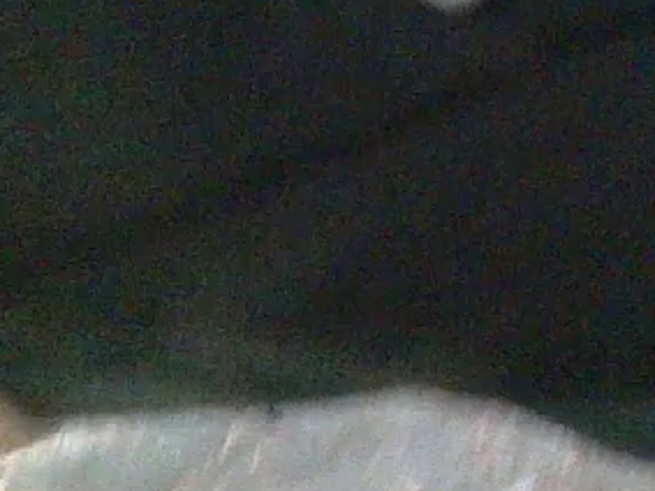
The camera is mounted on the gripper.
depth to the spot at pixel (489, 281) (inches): 4.3
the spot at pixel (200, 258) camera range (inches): 3.9
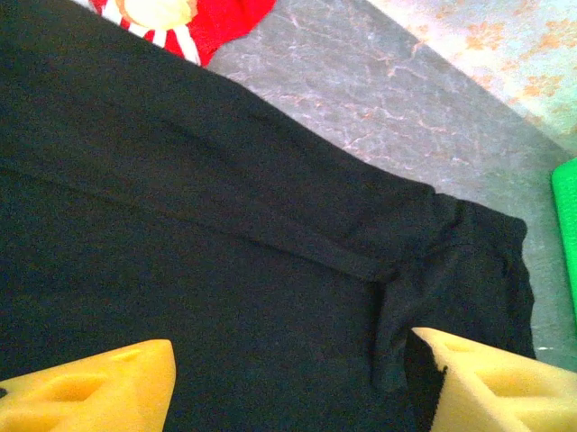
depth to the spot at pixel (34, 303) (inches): 8.4
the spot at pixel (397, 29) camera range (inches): 18.0
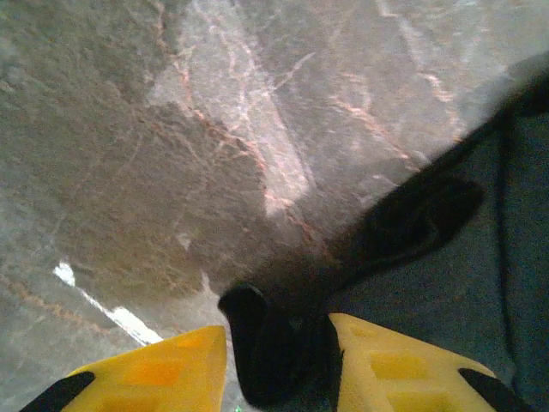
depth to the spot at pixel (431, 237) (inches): 4.5
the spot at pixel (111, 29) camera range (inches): 2.5
